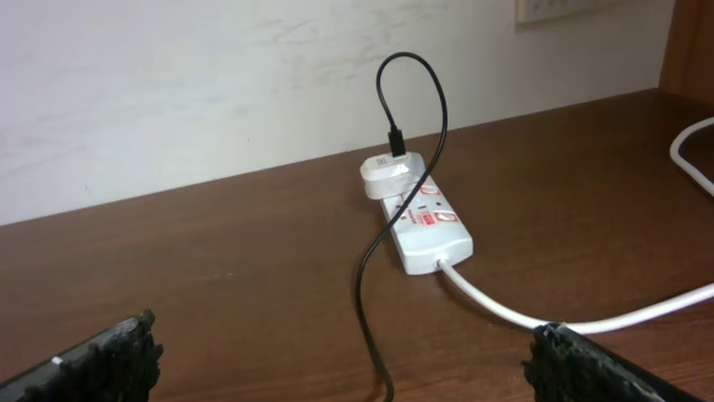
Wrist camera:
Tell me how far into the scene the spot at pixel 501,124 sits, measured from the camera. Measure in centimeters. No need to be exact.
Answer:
Somewhere near 61 cm.
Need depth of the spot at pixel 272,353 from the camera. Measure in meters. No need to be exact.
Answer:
Depth: 0.31 m.
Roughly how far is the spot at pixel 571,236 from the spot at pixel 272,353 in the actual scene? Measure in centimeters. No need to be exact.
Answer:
Roughly 28 cm in a straight line.
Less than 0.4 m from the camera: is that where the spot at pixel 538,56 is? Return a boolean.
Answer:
false
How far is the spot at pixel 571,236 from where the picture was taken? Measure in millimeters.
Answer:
Close to 370 mm.
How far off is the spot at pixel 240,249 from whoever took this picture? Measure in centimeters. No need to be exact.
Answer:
Depth: 44 cm.
